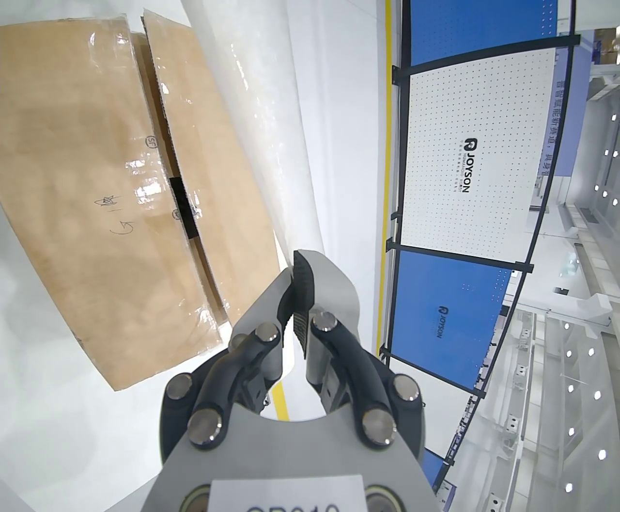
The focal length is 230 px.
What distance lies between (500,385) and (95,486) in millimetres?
6600

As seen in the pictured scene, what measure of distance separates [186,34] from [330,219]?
1495 mm

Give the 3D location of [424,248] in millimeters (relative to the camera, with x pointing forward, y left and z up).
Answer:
(2227, -1173, 76)

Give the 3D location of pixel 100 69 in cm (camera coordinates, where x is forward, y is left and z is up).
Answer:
(16.4, 15.6, 14.6)

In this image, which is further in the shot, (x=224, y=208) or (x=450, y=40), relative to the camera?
(x=450, y=40)

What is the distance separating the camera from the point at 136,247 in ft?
0.70

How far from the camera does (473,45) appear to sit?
1467mm

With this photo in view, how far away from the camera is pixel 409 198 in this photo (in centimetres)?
217.0

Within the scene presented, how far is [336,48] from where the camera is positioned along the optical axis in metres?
1.38

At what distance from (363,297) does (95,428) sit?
2.09 meters

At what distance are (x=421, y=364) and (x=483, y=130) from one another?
2.41 metres

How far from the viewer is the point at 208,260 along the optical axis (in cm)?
25.5

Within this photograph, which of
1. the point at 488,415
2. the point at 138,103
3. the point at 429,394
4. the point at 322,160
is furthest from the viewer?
the point at 488,415

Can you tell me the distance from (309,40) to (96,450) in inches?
70.85

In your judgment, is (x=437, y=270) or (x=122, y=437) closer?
(x=122, y=437)

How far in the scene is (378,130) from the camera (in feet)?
6.09

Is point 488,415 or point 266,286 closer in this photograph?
point 266,286

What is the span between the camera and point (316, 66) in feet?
4.25

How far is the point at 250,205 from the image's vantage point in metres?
0.30

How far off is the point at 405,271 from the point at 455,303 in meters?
0.53

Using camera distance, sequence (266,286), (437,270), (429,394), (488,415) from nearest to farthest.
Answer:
(266,286)
(437,270)
(429,394)
(488,415)

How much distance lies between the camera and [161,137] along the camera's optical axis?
0.21 metres

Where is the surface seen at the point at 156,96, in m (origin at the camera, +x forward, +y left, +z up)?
(0.201, 0.132, 0.146)
